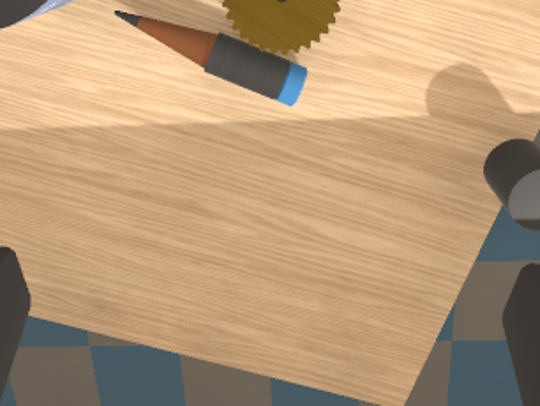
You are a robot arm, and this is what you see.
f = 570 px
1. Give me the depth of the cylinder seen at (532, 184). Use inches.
9.5 inches
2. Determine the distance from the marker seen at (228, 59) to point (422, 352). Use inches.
7.8 inches
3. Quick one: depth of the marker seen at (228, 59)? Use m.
0.238 metres
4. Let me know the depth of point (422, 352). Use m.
0.329 metres
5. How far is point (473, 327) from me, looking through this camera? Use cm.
32.2 centimetres
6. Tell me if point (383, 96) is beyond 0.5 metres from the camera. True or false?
False
